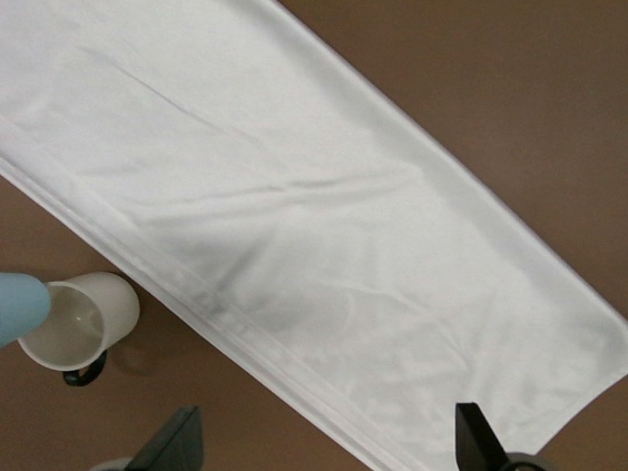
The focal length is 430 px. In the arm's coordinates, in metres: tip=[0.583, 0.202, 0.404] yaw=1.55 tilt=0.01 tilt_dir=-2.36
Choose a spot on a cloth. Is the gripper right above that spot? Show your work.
Cloth: at (335, 231)
Going straight down, the gripper lands at: (348, 276)
Offset right in the image ~ -0.012 m
Offset up in the image ~ 0.051 m
Image right, in the arm's axes = (cos(yaw), sin(yaw)) = (cos(1.55), sin(1.55)) = (0.021, 1.000)
Image up, in the arm's axes = (-sin(yaw), cos(yaw)) = (-1.000, 0.021)
Move = offset right * image right + offset up * image up = -0.012 * (0.021, 1.000) + 0.051 * (-1.000, 0.021) = (-0.051, -0.011) m
Goal = tip + move = (0.583, 0.202) + (-0.051, -0.011) = (0.532, 0.191) m
Length of the move = sqrt((-0.051)**2 + (-0.011)**2) = 0.052 m
Lined up (within 0.02 m)? 0.052 >= 0.02, so no
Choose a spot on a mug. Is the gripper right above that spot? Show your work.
Mug: at (78, 317)
Going straight down, the gripper lands at: (348, 276)
Offset right in the image ~ -0.306 m
Offset up in the image ~ -0.043 m
Image right, in the arm's axes = (cos(yaw), sin(yaw)) = (cos(1.55), sin(1.55)) = (0.021, 1.000)
Image up, in the arm's axes = (-sin(yaw), cos(yaw)) = (-1.000, 0.021)
Move = offset right * image right + offset up * image up = -0.306 * (0.021, 1.000) + (-0.043) * (-1.000, 0.021) = (0.037, -0.307) m
Goal = tip + move = (0.583, 0.202) + (0.037, -0.307) = (0.620, -0.105) m
Length of the move = sqrt(0.037**2 + (-0.307)**2) = 0.309 m
Lined up (within 0.02 m)? 0.309 >= 0.02, so no
